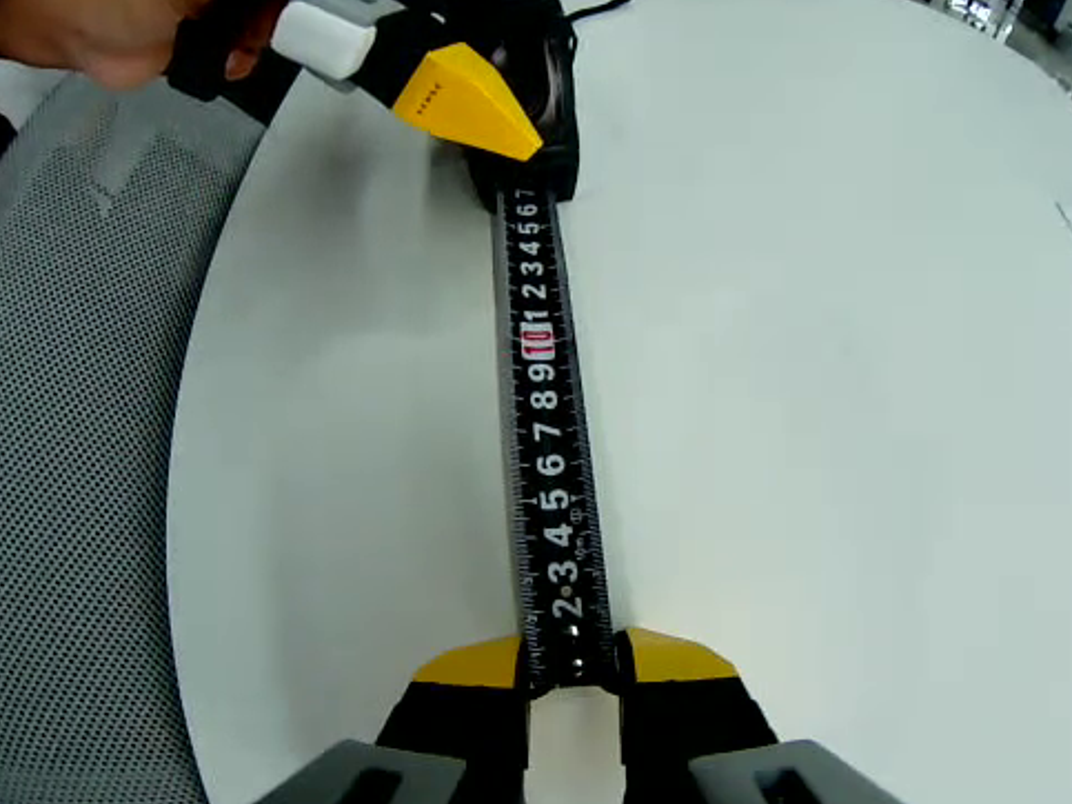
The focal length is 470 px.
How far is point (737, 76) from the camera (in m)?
0.215
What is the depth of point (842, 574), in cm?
12.6
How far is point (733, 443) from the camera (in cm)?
14.3
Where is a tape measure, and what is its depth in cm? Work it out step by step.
Pixel: (555, 525)
Edge pixels: (507, 442), (586, 433)
Size in pixels = sqrt((586 - 507)^2 + (442 - 433)^2) = 80 px
Physical size ≈ 2.2 cm
Distance = focal length * physical size / size in pixels = 470 * 2.2 / 80 = 12.9 cm
